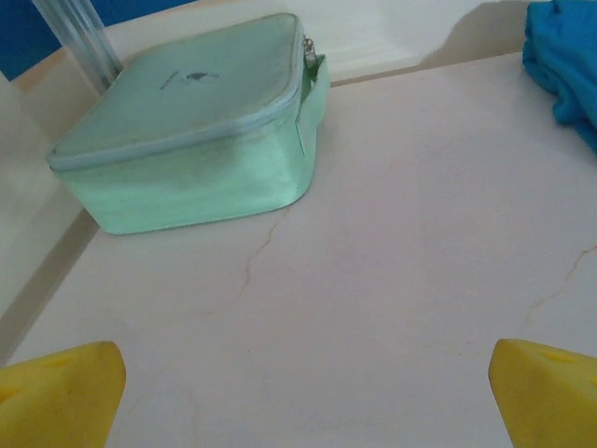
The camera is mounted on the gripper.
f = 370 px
nearer item, the spot at [81, 399] vs the spot at [310, 415] - the spot at [81, 399]
more distant of the spot at [259, 135] / the spot at [430, 295] - the spot at [259, 135]
the spot at [574, 79] distance to camera - 292 mm
range to the spot at [173, 435] - 203 mm
the spot at [221, 407] depth estimate - 208 mm
dist the spot at [310, 415] to the spot at [430, 295] - 100 mm
